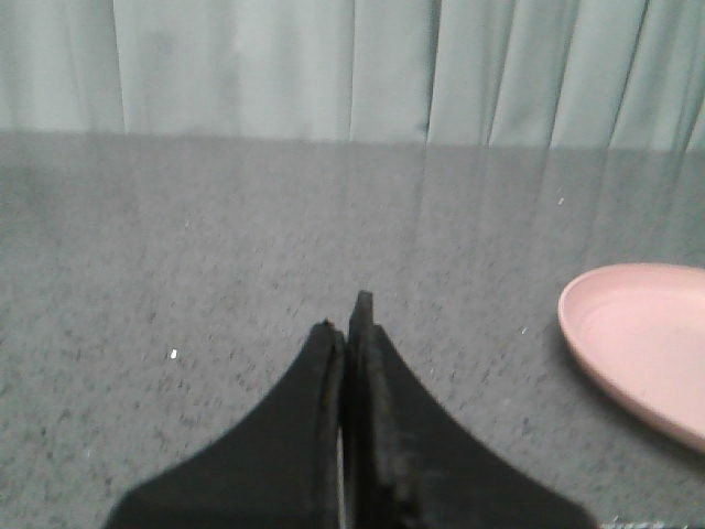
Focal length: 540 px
[request] Which one is closer to the lens, the point at (116, 104) or the point at (8, 377), in this image?
[reply] the point at (8, 377)
[request] Give the depth of the point at (236, 249) relative to the camera. Answer in centimetres.
[reply] 45.5 centimetres
[request] Estimate how far from the lens the point at (674, 261) is. Answer in centimetres.
[reply] 47.3 centimetres
[request] Which one is more in the foreground, the point at (574, 393) or the point at (669, 244)?
[reply] the point at (574, 393)
[request] Under 10 centimetres from the camera, the point at (229, 434)? True or false?
[reply] true
